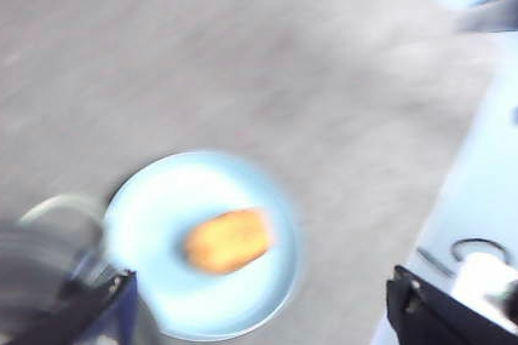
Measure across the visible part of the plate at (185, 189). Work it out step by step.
True span: about 20.1 cm
Opposite edges: (149, 164), (266, 320)
Apparent span = sqrt((266 - 149)^2 + (320 - 164)^2) = 195 px
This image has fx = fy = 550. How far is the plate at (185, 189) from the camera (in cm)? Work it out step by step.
Depth = focal length * true span / apparent span = 550 * 20.1 / 195 = 56.7 cm
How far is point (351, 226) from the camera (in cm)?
62.6
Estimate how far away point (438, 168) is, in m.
0.705
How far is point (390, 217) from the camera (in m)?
0.647
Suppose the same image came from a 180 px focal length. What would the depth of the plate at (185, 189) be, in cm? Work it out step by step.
Depth = focal length * true span / apparent span = 180 * 20.1 / 195 = 18.6 cm
